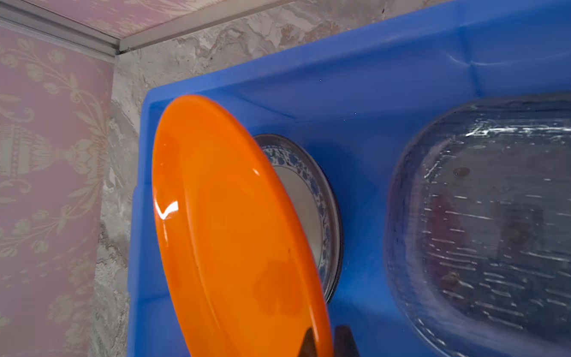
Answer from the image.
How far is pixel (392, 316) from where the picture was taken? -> 20.4 centimeters
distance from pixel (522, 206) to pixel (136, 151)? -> 51.2 centimeters
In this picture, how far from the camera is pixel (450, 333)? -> 16.0 centimeters
